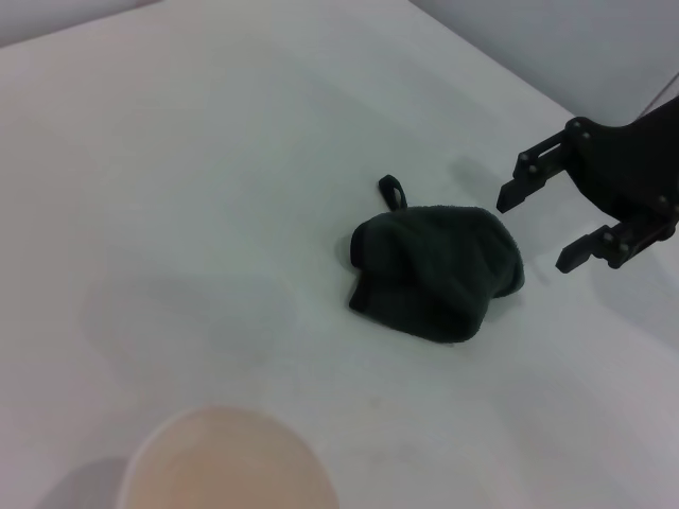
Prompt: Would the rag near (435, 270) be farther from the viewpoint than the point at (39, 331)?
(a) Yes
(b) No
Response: a

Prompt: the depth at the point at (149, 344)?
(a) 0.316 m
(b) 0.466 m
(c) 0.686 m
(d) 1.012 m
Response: a

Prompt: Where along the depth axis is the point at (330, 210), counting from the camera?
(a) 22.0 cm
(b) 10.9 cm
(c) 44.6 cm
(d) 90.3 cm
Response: c

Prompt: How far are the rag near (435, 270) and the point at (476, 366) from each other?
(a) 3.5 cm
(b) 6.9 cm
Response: b

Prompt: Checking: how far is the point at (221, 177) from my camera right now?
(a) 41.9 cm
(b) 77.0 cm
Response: a

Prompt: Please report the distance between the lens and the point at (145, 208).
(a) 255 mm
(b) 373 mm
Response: b

